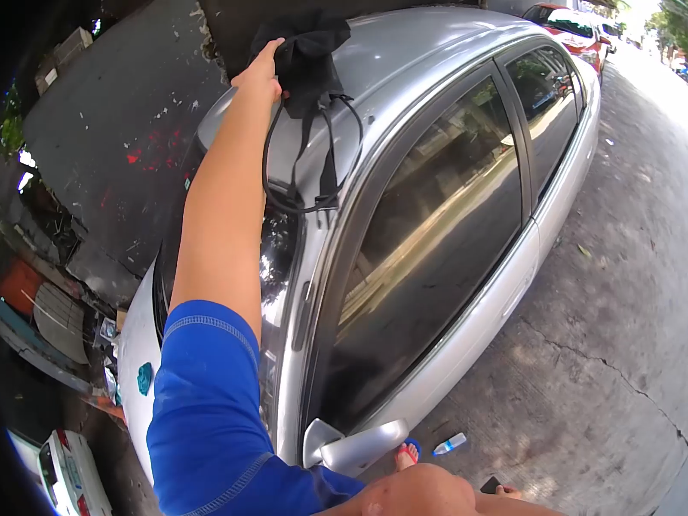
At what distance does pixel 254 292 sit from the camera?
249 mm

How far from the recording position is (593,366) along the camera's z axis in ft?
2.804

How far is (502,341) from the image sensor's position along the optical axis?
119.7 centimetres

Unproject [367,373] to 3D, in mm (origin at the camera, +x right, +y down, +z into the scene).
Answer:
(71, 381, 814)

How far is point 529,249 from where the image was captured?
62.5 cm

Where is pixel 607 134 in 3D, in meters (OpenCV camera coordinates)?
(2.541, -1.280, 1.402)

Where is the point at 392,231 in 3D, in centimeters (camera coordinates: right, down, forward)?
(20.9, -11.7, 114.0)

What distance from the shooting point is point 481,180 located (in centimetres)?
85.5

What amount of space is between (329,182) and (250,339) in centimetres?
21.0

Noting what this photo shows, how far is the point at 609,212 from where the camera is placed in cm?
117.2

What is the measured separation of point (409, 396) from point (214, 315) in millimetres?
555

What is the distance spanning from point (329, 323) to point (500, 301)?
483 mm

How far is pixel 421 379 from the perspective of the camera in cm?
57.6

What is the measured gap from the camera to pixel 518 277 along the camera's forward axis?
0.629 metres

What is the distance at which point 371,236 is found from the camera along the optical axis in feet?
3.492
